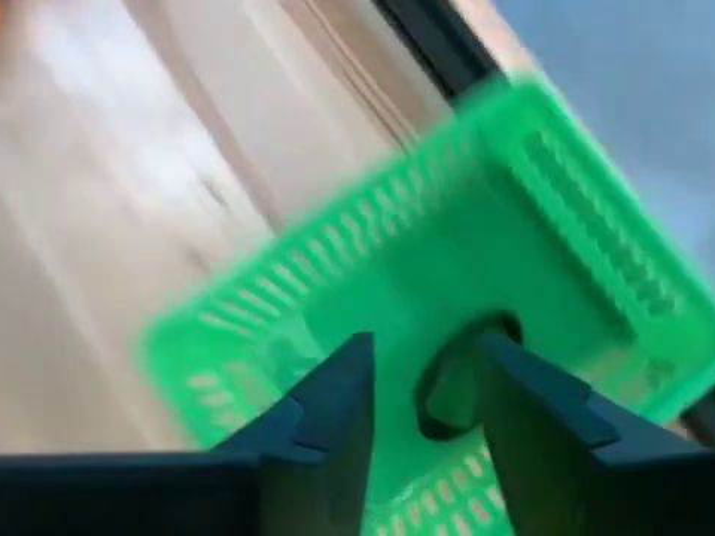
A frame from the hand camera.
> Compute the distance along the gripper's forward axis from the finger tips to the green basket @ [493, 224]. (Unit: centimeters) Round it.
Approximately 10 cm.
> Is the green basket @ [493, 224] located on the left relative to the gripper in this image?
No.
